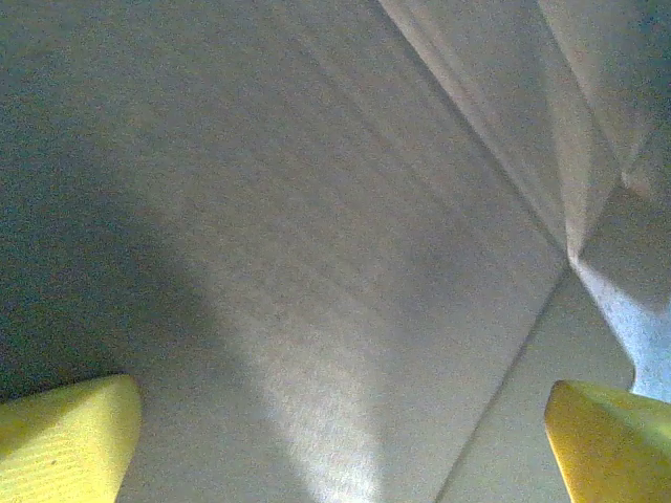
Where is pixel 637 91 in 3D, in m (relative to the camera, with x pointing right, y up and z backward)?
(0.134, 0.071, -0.179)

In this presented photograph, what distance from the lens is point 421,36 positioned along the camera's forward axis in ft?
0.387

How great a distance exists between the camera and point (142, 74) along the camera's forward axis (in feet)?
0.278

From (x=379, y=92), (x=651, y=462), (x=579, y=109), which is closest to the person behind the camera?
(x=651, y=462)

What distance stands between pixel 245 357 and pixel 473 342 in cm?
8.7

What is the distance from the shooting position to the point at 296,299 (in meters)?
0.112

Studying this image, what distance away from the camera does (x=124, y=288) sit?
0.090 m

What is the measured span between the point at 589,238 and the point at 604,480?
132mm

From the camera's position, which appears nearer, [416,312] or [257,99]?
[257,99]

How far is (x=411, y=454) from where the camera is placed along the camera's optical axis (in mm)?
145

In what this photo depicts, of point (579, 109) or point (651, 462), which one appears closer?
point (651, 462)

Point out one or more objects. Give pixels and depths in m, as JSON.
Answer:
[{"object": "broad cardboard panel", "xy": [293, 240], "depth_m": 0.108}]

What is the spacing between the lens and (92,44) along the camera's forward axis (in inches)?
3.14

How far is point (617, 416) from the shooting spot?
0.233ft

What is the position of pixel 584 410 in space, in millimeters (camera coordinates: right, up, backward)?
(49, -31, -79)

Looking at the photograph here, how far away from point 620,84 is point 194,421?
0.206 metres

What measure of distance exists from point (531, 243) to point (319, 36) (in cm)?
11.1

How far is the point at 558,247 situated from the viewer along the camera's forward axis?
169 mm
